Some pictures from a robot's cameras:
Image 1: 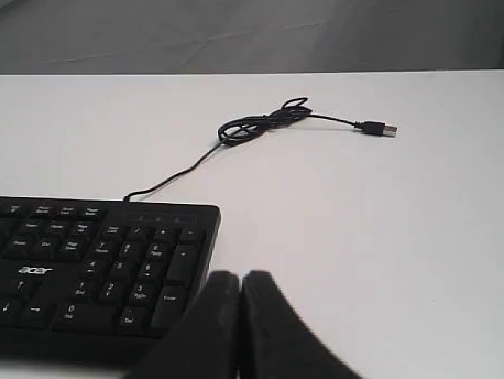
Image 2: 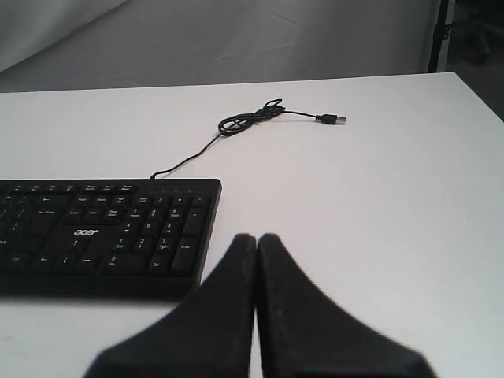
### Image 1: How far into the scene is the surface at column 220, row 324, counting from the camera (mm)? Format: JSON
{"value_mm": 90}

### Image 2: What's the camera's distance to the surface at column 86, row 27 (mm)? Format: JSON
{"value_mm": 1115}

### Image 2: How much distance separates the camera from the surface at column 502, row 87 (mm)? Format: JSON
{"value_mm": 2371}

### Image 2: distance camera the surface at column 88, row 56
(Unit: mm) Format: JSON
{"value_mm": 1164}

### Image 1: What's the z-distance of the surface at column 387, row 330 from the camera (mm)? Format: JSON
{"value_mm": 338}

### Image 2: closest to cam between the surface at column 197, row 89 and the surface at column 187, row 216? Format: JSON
{"value": "surface at column 187, row 216"}

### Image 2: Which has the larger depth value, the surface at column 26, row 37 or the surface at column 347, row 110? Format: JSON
{"value": "surface at column 26, row 37"}

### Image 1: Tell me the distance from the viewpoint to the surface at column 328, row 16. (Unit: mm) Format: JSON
{"value_mm": 1103}

